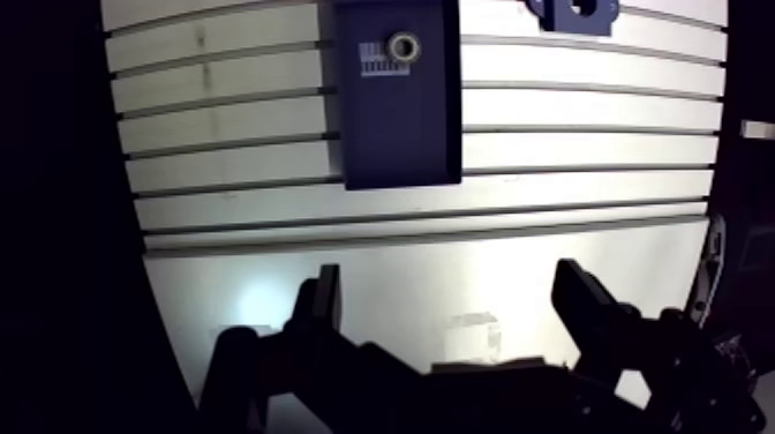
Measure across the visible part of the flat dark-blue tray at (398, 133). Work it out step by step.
True size ≈ 12.7 cm
Edges: (338, 95), (460, 91)
Size in pixels = sqrt((460 - 338)^2 + (95 - 91)^2) = 122 px
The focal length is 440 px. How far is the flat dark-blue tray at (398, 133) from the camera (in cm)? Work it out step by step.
Depth = focal length * true size / size in pixels = 440 * 12.7 / 122 = 45.8 cm
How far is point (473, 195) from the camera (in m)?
0.507
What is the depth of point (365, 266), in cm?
52.6
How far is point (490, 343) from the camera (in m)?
0.585
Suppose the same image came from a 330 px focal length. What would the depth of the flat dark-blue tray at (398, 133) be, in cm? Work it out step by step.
Depth = focal length * true size / size in pixels = 330 * 12.7 / 122 = 34.4 cm
